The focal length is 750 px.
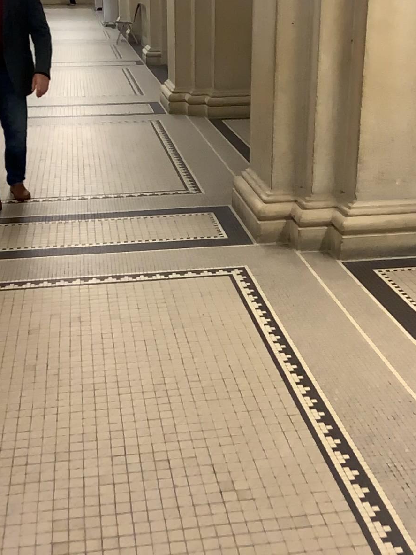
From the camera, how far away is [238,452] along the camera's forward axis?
2433mm

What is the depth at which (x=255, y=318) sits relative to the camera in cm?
332

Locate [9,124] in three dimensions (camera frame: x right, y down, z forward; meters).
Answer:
(-1.25, -0.96, 4.61)

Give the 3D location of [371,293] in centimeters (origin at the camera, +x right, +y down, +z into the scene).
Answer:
(77, 7, 359)

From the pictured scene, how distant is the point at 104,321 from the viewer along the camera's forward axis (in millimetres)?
3282

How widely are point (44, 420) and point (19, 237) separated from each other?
187 centimetres

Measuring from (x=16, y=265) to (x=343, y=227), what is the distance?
5.64 ft

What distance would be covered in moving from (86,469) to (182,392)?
0.53 meters

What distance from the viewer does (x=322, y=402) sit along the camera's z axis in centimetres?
269

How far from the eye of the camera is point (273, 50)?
409 centimetres

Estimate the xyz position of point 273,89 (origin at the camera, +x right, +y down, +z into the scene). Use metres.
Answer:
(0.37, -1.05, 4.15)

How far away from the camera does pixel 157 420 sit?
2.59 m

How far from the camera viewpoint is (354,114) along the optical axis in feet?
12.7

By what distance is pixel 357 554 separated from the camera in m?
2.03

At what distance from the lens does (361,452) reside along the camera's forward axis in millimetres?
2421
